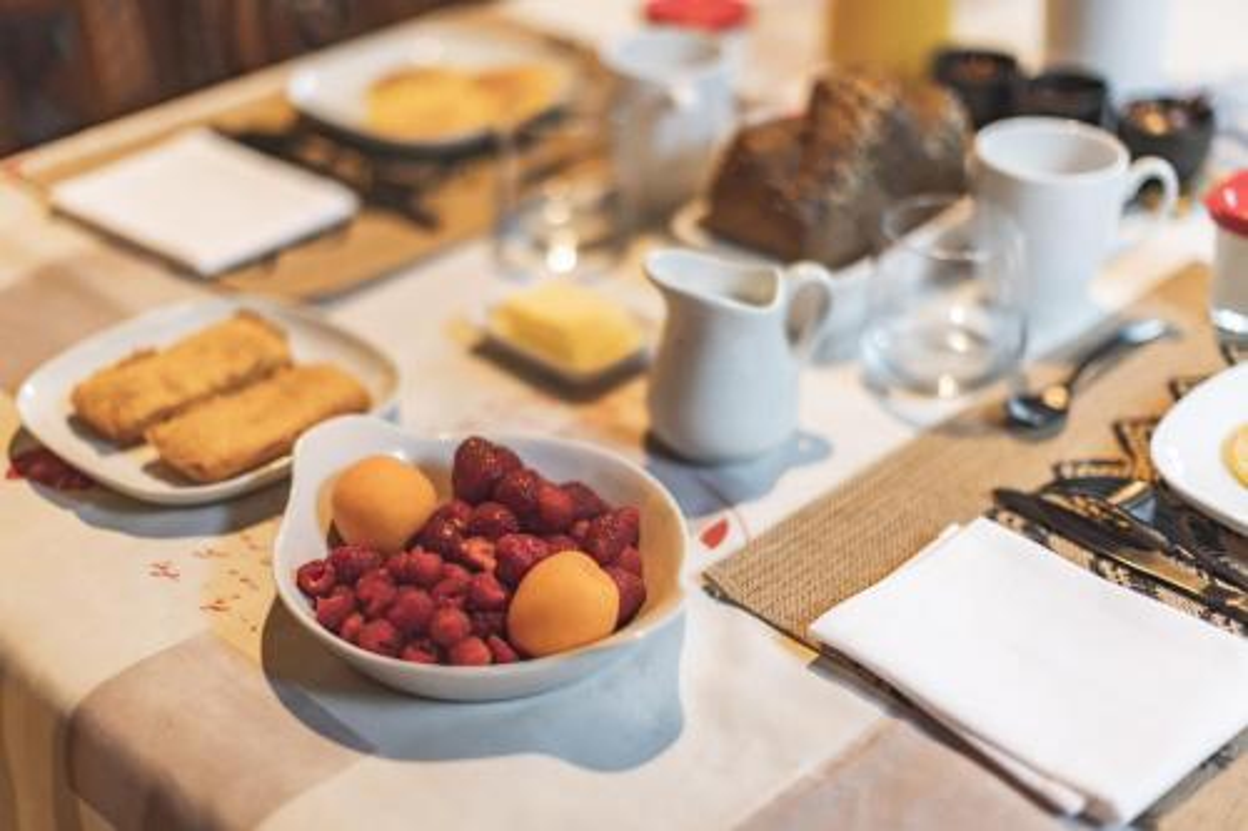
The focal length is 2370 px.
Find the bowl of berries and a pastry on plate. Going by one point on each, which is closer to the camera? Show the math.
Bowl of berries: pixel (472, 557), depth ≈ 102.7 cm
Pastry on plate: pixel (255, 422), depth ≈ 115.1 cm
Compare the depths: 102.7 < 115.1
Closer to the camera: bowl of berries
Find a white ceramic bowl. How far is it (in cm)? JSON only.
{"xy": [438, 462], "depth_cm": 111.2}
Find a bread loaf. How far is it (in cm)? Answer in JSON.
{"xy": [837, 168], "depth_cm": 129.6}
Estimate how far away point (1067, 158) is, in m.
1.295
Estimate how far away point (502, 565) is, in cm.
101.8
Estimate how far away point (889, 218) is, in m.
1.287
